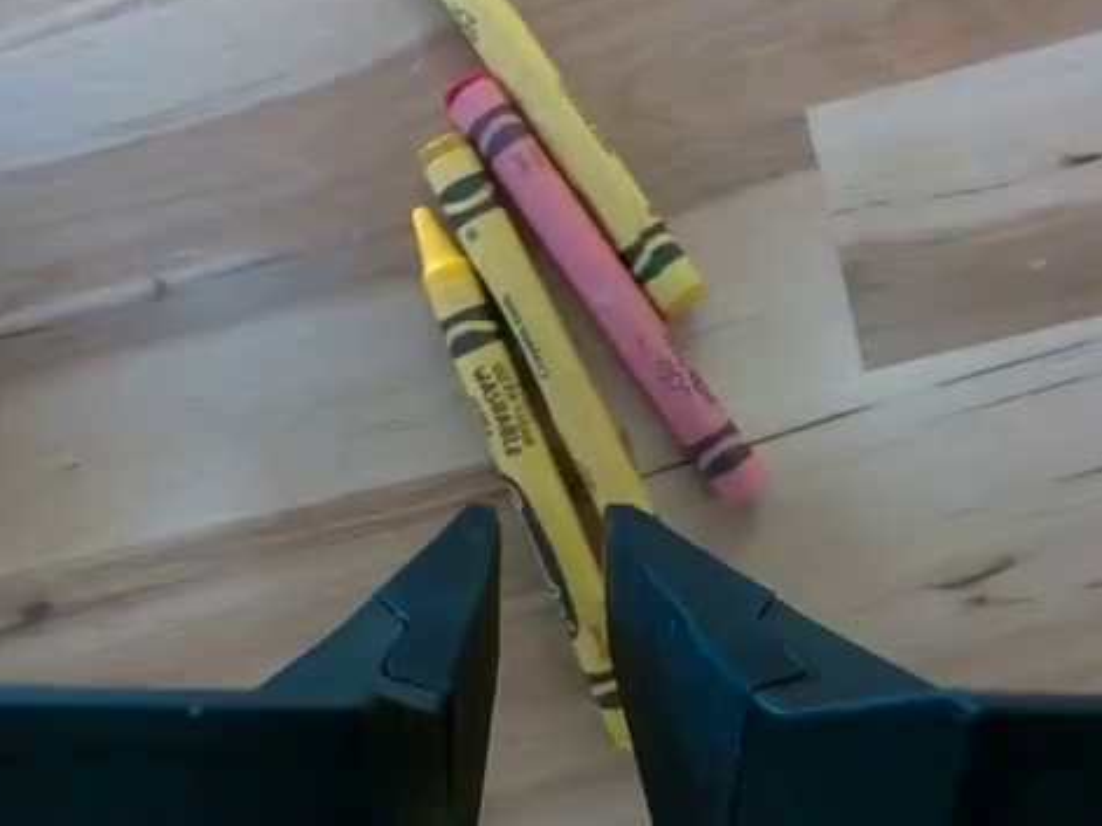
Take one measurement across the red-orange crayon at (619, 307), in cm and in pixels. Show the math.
Physical size: about 8.0 cm
Opposite edges: (461, 80), (750, 495)
Size in pixels = sqrt((750 - 461)^2 + (495 - 80)^2) = 506 px
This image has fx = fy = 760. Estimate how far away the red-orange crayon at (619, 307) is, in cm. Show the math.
Distance from the camera = focal length * physical size / size in pixels = 760 * 8.0 / 506 = 12.0 cm
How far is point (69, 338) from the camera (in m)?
0.13
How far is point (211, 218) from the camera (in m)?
0.13
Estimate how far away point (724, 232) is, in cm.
12.3
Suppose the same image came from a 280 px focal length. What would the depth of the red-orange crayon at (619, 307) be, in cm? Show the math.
Distance from the camera = focal length * physical size / size in pixels = 280 * 8.0 / 506 = 4.4 cm
